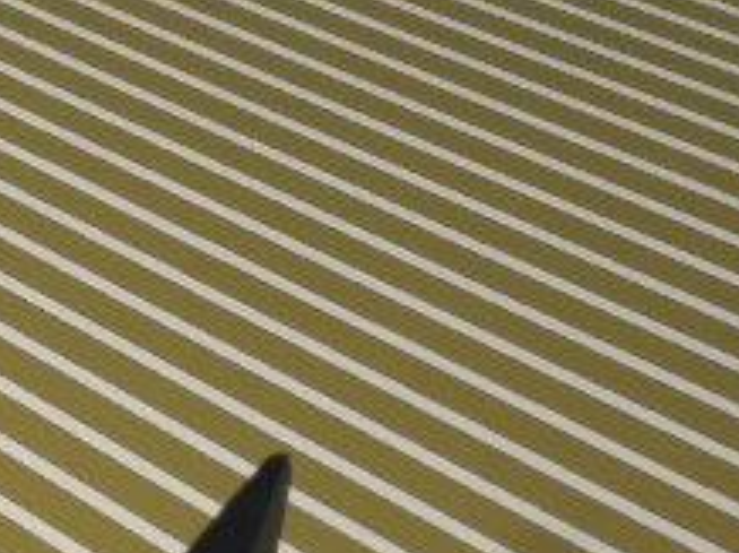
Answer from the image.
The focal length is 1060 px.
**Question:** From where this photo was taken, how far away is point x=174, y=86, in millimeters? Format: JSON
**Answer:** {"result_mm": 448}

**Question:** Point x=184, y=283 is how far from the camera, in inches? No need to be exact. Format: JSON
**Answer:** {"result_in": 16}

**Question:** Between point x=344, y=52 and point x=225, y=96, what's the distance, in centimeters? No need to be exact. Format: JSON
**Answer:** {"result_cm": 5}

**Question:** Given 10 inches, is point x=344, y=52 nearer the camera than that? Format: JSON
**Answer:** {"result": false}

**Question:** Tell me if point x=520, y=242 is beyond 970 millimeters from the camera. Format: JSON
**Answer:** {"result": false}

